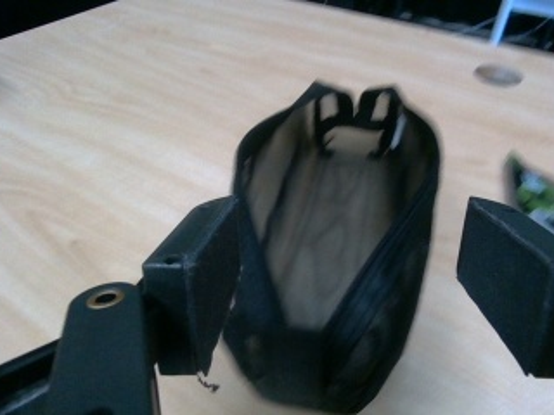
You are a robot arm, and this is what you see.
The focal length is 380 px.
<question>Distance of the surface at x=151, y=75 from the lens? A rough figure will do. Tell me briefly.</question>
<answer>The surface at x=151, y=75 sits about 42 cm away.</answer>
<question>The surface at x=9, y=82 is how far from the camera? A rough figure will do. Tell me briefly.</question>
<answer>Roughly 42 cm from the viewpoint.</answer>
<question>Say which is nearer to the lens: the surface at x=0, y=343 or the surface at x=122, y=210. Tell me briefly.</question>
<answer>The surface at x=0, y=343, by the look of it.</answer>
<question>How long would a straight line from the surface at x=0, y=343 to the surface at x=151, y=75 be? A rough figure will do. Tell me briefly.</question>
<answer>It comes to 30 cm.</answer>
